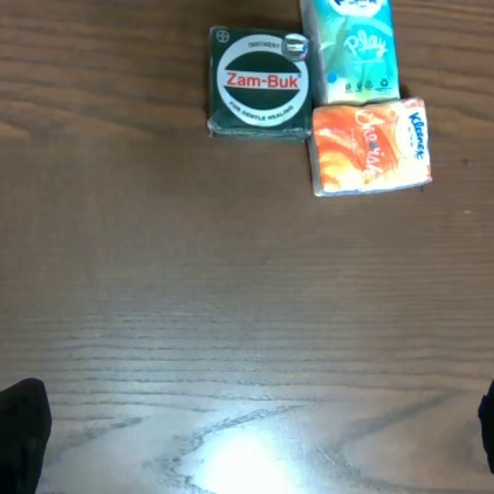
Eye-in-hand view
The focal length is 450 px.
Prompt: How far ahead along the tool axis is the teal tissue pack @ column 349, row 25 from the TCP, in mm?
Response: around 229 mm

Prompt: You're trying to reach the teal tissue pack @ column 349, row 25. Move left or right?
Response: right

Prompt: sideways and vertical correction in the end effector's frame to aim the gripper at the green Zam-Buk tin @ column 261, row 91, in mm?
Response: left 1 mm and up 39 mm

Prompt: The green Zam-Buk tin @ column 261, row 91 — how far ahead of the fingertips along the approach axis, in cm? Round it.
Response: around 21 cm

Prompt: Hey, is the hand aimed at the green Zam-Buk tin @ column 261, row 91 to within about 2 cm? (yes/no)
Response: no

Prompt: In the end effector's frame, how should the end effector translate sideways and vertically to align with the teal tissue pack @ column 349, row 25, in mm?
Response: right 52 mm and up 75 mm

